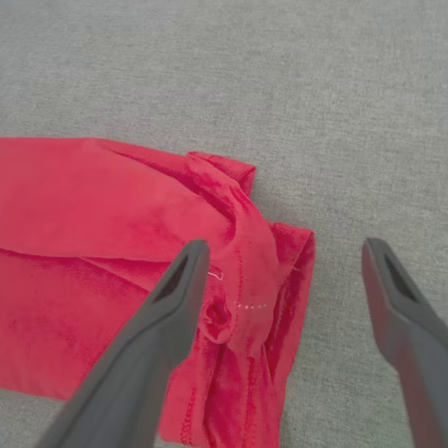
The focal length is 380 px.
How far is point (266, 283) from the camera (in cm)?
15.3
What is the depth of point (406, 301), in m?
0.084
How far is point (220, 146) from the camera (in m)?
0.236
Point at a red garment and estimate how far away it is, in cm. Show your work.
Pixel: (36, 228)
Edge pixels: (18, 390), (64, 139)
Span in pixels = √((64 - 18)² + (390 - 139)²) = 255 px
Real span ≈ 14.2 cm
Distance from the camera = focal length × real span / span in pixels = 380 × 14.2 / 255 = 21.2 cm
